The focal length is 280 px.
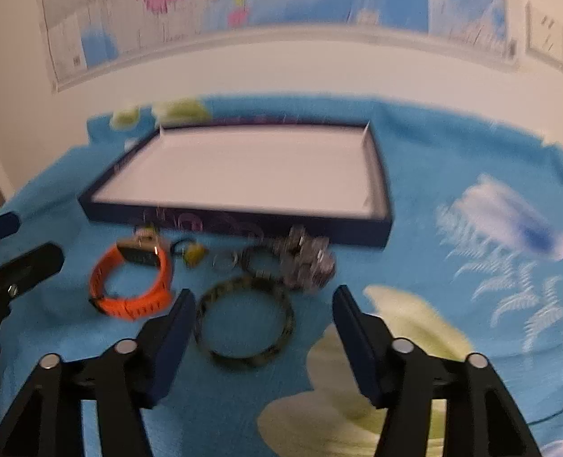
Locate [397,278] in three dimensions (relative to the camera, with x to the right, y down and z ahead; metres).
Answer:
(0.081, 0.035, 0.179)

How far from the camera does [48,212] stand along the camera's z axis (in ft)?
0.87

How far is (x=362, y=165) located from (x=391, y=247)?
126 millimetres

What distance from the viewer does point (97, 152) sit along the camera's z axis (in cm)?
39.9

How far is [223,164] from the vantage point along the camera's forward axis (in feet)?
1.01

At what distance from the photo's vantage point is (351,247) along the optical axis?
201 mm

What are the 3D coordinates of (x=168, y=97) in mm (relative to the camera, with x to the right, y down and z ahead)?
(-200, -237, 425)

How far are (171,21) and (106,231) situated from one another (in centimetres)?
35.4

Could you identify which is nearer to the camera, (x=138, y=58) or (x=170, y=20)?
(x=170, y=20)

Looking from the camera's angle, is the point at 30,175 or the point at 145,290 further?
the point at 30,175

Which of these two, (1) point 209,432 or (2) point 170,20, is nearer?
(1) point 209,432

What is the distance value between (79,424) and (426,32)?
1.558ft

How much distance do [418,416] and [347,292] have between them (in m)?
0.06

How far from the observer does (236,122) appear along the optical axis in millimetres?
340

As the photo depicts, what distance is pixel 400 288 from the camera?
17.1cm

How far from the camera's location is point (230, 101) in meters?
0.40

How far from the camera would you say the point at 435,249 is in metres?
0.20

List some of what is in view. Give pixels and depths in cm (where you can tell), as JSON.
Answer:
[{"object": "camouflage bangle", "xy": [245, 323]}, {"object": "open tray", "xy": [243, 224], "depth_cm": 20.5}, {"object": "blue floral table", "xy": [492, 329]}]
